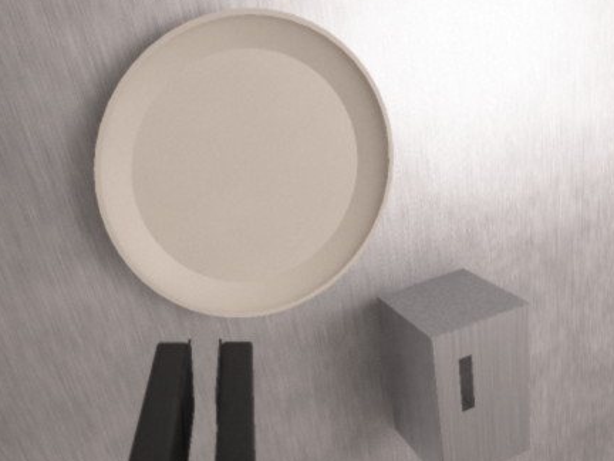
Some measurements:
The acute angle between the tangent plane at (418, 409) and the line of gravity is 0 deg.
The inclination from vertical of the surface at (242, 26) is 56 deg.
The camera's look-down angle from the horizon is 63 deg.
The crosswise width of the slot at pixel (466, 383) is 0.008 m.
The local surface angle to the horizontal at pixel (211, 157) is 0 deg.
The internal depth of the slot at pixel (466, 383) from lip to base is 0.006 m.
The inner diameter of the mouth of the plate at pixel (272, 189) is 0.136 m.
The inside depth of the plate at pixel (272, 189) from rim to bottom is 0.009 m.
